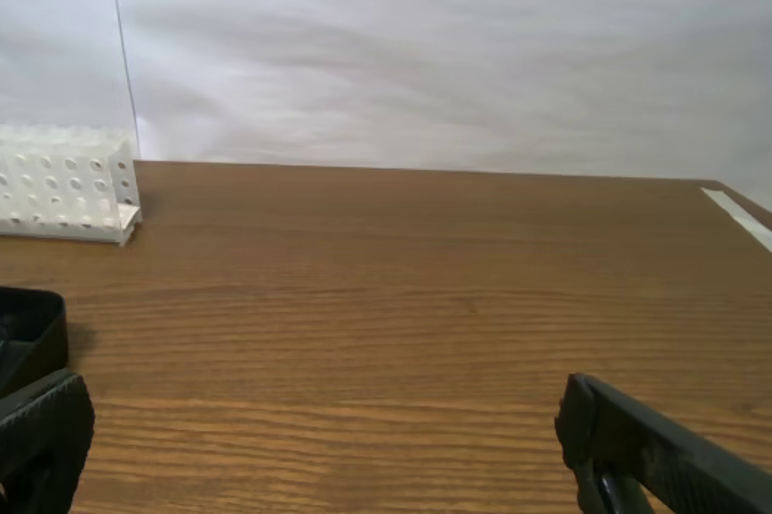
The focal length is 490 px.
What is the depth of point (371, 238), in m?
0.487
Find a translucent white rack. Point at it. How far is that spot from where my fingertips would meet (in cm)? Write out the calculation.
Where the fingertips would meet: pixel (324, 401), depth ≈ 9.9 cm
Translucent white rack: pixel (15, 179), depth ≈ 43.1 cm
Forward = object depth - fingertip depth = 43.1 - 9.9 = 33.2 cm
Right of the fingertips ≈ -27.6 cm
Down from the fingertips ≈ -9.6 cm
Total distance = √(forward² + right² + down²) = √(33.2² + (-27.6)² + (-9.6)²) = 44.2 cm
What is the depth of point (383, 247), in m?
0.475
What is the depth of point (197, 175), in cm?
59.4
